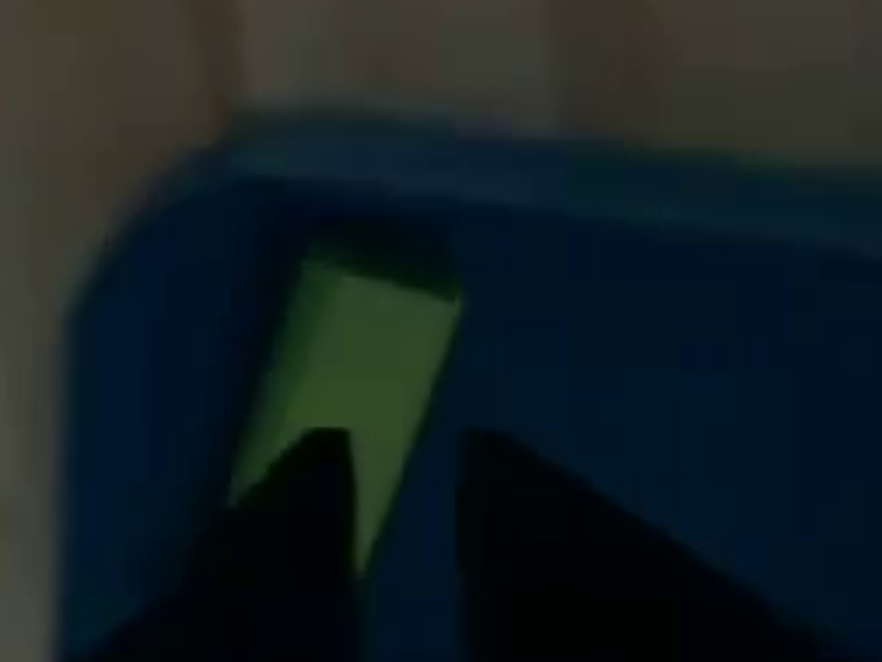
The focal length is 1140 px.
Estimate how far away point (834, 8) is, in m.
0.17
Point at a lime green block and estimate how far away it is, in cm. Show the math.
Location: (358, 359)
Opposite edges: (264, 379), (415, 435)
Apparent span = sqrt((415 - 264)^2 + (435 - 379)^2) = 161 px
Real span: about 2.4 cm
Distance = focal length * real span / apparent span = 1140 * 2.4 / 161 = 17.0 cm
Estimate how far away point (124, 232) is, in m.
0.17
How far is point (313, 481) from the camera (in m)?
0.09
